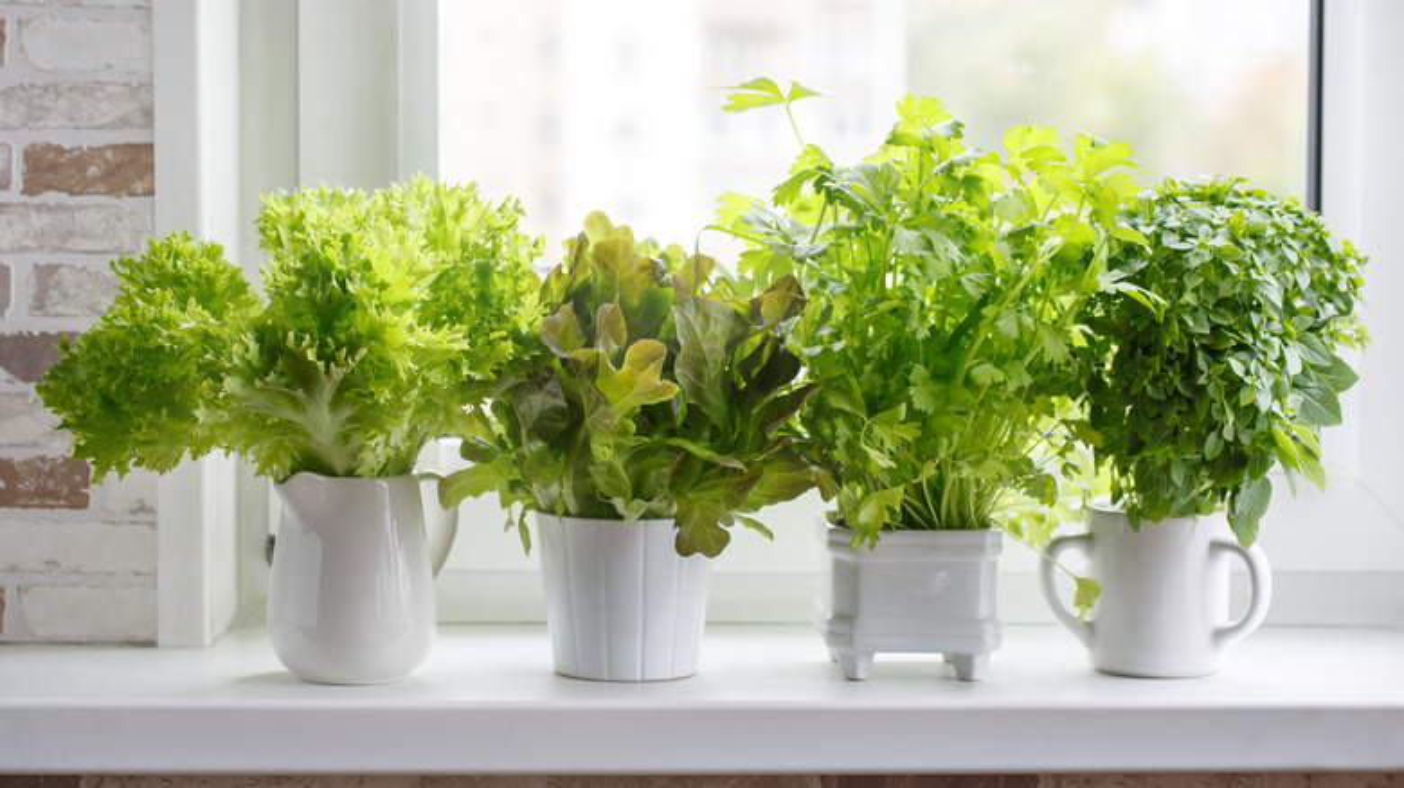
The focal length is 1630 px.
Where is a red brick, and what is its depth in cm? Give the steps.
Position in the image: (90, 170)
Edge pixels: (24, 170), (153, 170)
Size in pixels = 153 - 24 = 129 px
Actual size ≈ 8.5 cm
Depth = focal length · actual size / size in pixels = 1630 · 8.5 / 129 = 107.4 cm
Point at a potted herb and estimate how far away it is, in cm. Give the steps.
Position in the image: (933, 360)
Edge pixels: (917, 646), (944, 112)
Size in pixels = √((944 - 917)² + (646 - 112)²) = 535 px
Actual size ≈ 31.9 cm
Depth = focal length · actual size / size in pixels = 1630 · 31.9 / 535 = 97.2 cm
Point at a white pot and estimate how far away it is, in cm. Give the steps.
Position in the image: (1160, 594)
Edge pixels: (1041, 580), (1266, 605)
Size in pixels = √((1266 - 1041)² + (605 - 580)²) = 226 px
Actual size ≈ 14.2 cm
Depth = focal length · actual size / size in pixels = 1630 · 14.2 / 226 = 102.4 cm
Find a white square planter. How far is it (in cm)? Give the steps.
Position in the image: (911, 598)
Edge pixels: (816, 607), (994, 591)
Size in pixels = √((994 - 816)² + (607 - 591)²) = 179 px
Actual size ≈ 10.9 cm
Depth = focal length · actual size / size in pixels = 1630 · 10.9 / 179 = 99.3 cm
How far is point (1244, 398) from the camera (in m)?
0.94
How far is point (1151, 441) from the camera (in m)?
0.97
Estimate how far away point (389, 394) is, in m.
0.91
